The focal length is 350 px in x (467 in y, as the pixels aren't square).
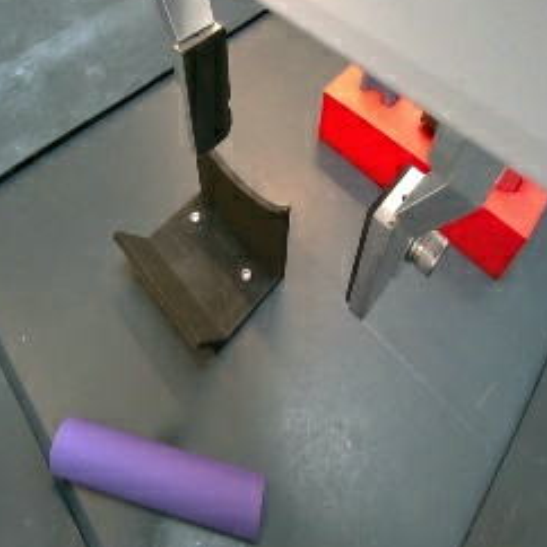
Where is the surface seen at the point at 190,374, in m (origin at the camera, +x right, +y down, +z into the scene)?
(-0.071, 0.065, 0.300)

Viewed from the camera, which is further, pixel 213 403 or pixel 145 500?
pixel 213 403

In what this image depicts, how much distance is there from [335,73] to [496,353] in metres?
0.339

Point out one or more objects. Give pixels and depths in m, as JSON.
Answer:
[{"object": "fixture", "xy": [206, 261], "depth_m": 0.342}]

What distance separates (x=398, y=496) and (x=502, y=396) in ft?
0.382

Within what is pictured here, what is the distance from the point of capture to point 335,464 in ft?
0.897

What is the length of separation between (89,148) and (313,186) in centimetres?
27.1

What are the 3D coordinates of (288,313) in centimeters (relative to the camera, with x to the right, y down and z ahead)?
(1.4, 2.8, 33.0)

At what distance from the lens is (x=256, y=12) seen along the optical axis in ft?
1.810

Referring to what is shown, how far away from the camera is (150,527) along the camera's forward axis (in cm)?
24.9

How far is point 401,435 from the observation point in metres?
0.285

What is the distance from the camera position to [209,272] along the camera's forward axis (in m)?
0.337

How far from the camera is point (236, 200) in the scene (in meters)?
0.332

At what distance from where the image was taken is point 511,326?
33.2 cm

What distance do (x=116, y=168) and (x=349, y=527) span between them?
0.362 m

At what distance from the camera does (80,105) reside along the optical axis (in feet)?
1.385

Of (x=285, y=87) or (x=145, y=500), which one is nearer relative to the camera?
(x=145, y=500)

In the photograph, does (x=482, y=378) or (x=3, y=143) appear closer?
(x=482, y=378)
